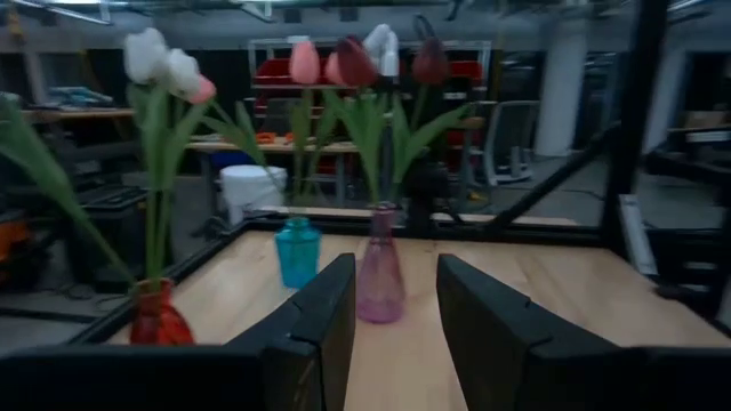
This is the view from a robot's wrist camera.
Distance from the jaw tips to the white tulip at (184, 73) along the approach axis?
About 0.289m, forward only.

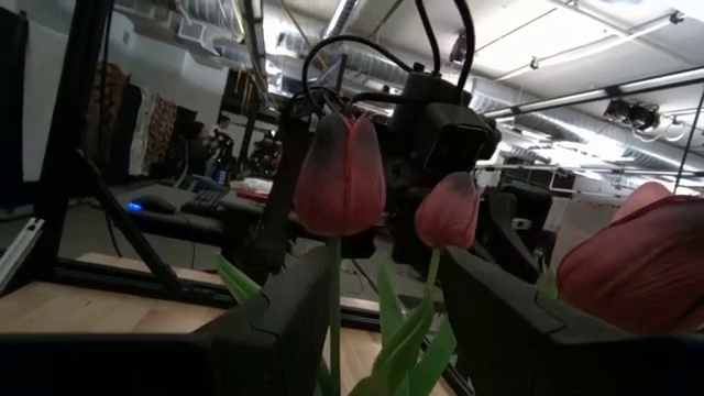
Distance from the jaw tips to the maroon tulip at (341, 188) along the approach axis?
About 0.021m, forward only.

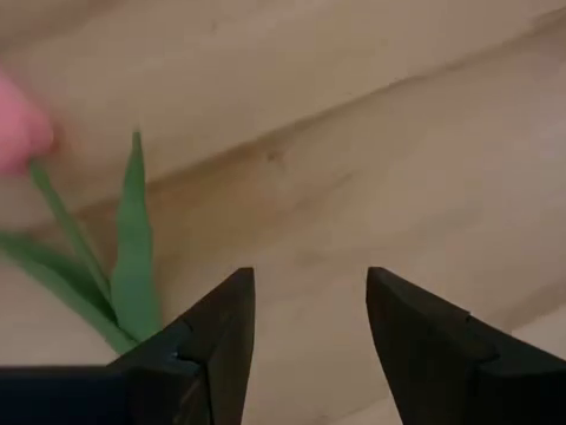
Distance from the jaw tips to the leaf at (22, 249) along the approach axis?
About 0.046m, forward only.

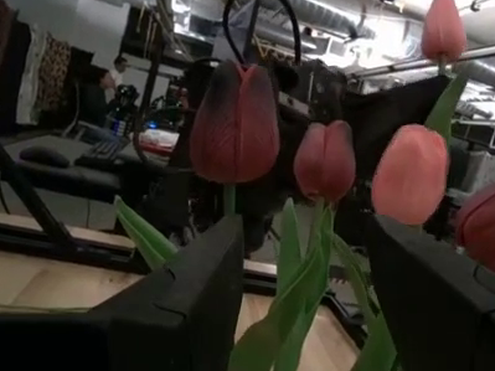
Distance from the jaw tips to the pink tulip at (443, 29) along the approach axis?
About 0.191m, forward only.

